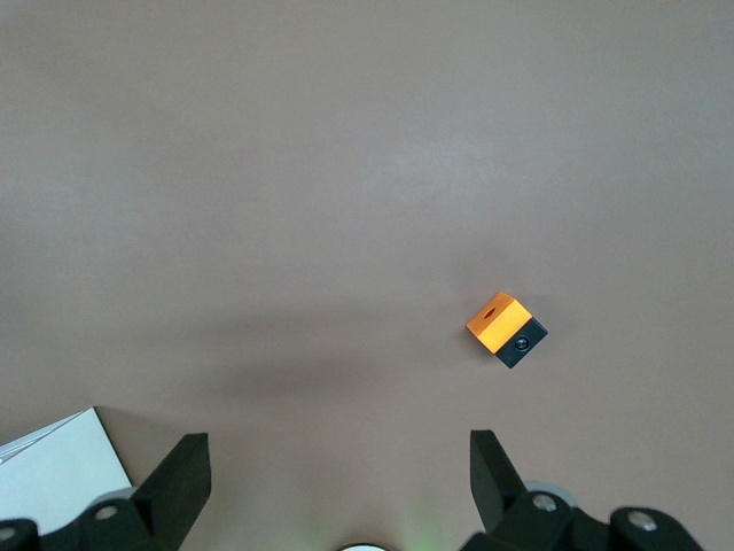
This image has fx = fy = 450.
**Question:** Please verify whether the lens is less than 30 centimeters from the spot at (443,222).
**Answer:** No

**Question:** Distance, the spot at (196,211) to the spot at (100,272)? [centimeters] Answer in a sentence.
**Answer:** The direct distance between the spot at (196,211) and the spot at (100,272) works out to 17.4 centimeters.

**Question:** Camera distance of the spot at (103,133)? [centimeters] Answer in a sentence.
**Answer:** From the viewpoint of this photo, the spot at (103,133) is 63.4 centimeters away.

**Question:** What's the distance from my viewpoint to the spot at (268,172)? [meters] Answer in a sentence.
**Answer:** Seen from the camera, the spot at (268,172) lies at a depth of 0.637 meters.

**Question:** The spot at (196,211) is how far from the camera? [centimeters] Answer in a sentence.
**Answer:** In this image, the depth of the spot at (196,211) is roughly 64.5 centimeters.

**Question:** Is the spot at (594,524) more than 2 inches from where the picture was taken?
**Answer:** Yes

